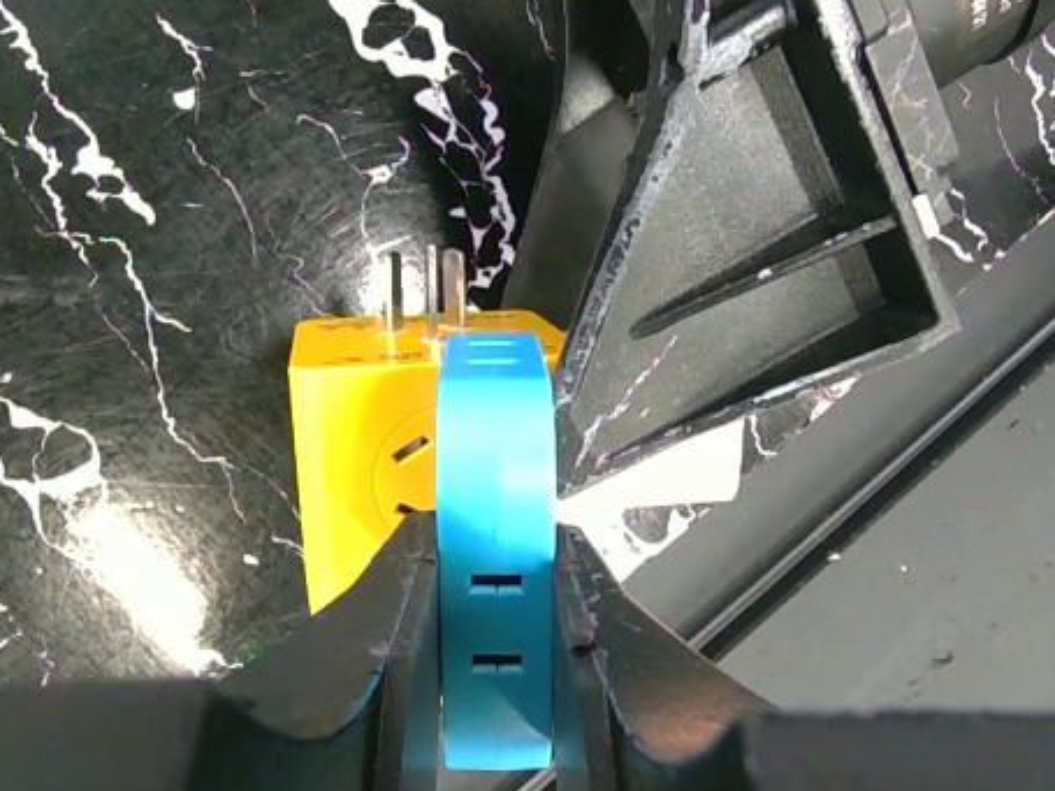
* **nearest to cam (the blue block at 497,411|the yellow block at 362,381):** The blue block
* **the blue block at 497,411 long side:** 6.5 centimeters
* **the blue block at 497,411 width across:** 1.6 centimeters
